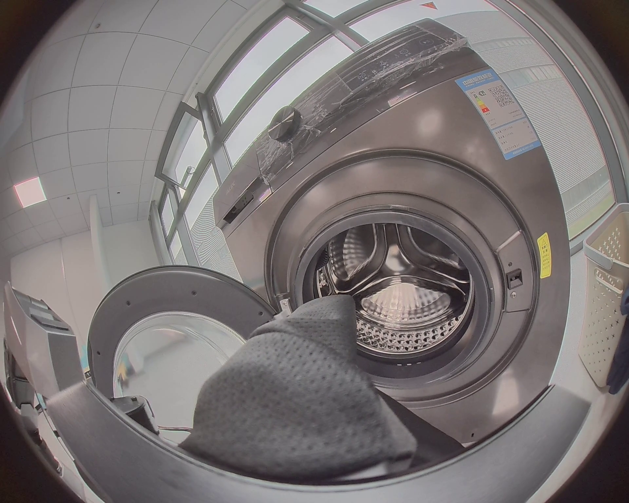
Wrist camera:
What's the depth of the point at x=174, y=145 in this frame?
The depth is 1.717 m.

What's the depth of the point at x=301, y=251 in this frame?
The depth is 0.282 m.

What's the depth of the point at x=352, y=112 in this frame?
The depth is 0.177 m.

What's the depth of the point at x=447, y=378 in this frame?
The depth is 0.192 m.

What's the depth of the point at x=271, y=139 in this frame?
The depth is 0.252 m.

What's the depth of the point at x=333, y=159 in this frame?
The depth is 0.211 m.

